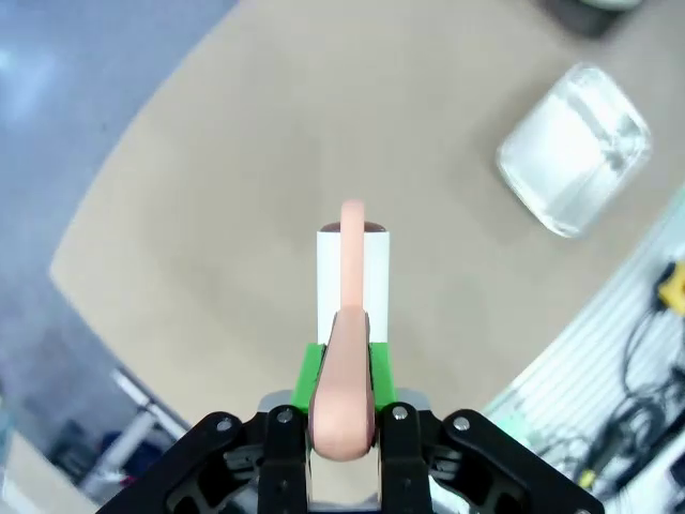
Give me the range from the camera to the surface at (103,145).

I'd say 1287 millimetres.

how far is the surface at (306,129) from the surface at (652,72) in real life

Estimated: 493 millimetres.

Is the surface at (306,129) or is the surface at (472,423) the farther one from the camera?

That would be the surface at (306,129).

